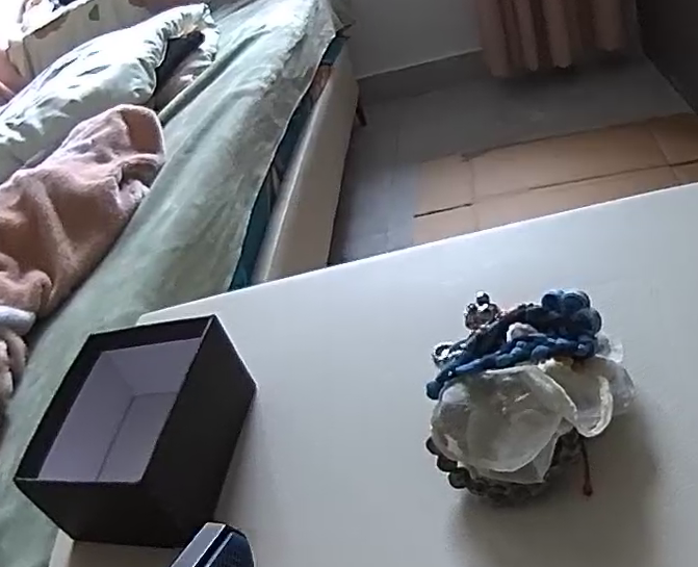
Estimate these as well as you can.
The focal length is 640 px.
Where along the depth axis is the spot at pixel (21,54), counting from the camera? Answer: 185.2 cm
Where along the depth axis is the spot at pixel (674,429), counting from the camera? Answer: 25.8 cm
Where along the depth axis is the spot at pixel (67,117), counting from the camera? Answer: 90.9 cm
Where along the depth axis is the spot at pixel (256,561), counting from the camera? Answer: 29.0 cm
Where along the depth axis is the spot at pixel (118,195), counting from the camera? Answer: 65.8 cm
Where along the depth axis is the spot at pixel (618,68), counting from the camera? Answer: 163.0 cm
